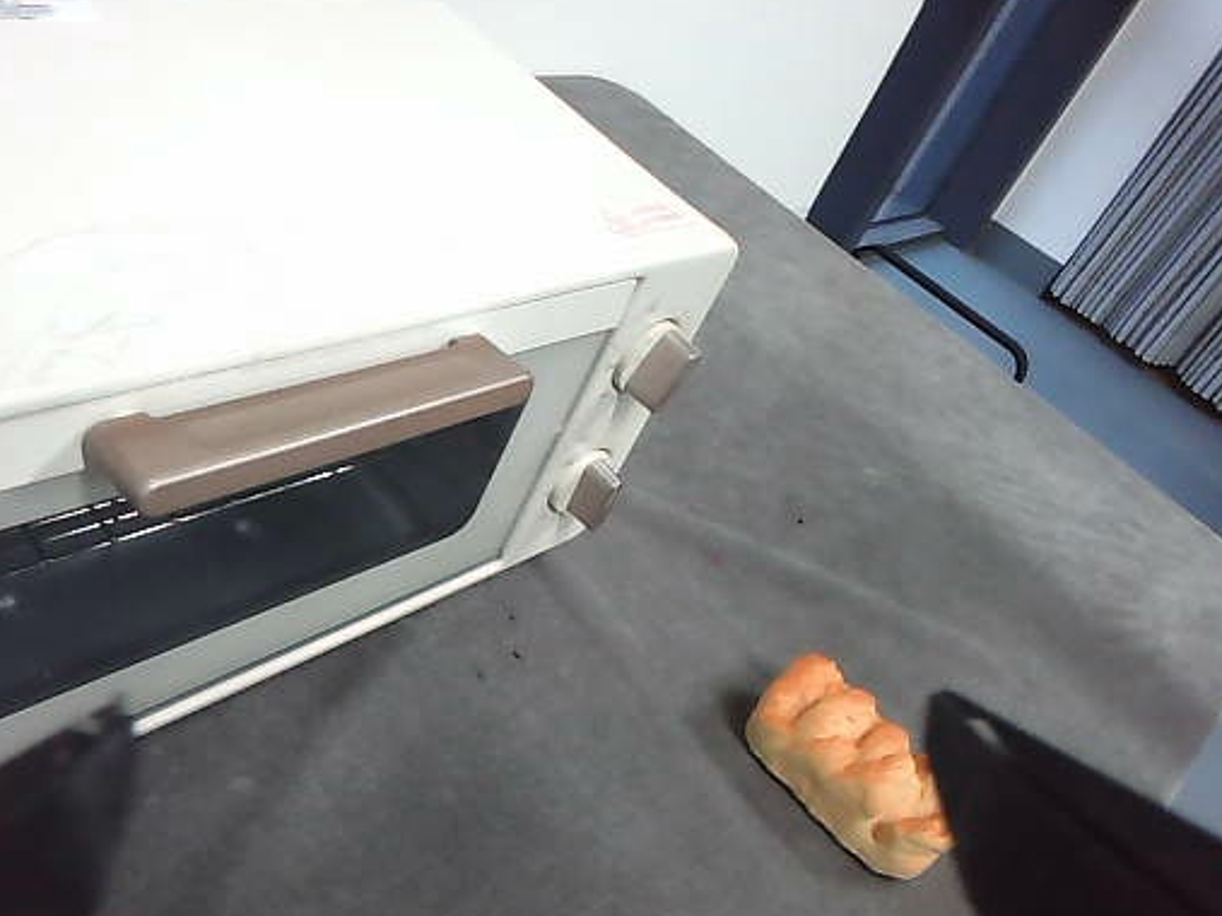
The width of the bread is 5.8 centimeters.
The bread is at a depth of 49.2 centimeters.
